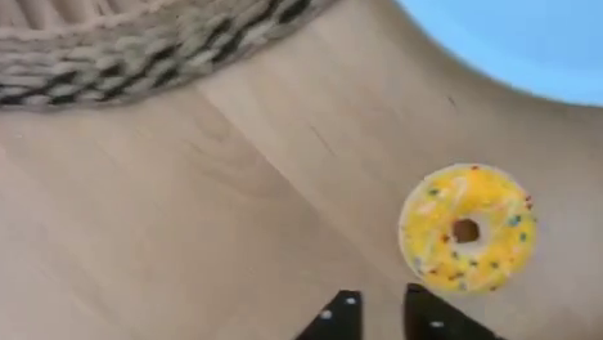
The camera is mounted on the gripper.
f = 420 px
The yellow donut at pixel (467, 226), compared to the light blue plate at pixel (599, 50), appears on the left side in the image.
The way the yellow donut at pixel (467, 226) must go, vertically in the frame, to land at the light blue plate at pixel (599, 50) is up.
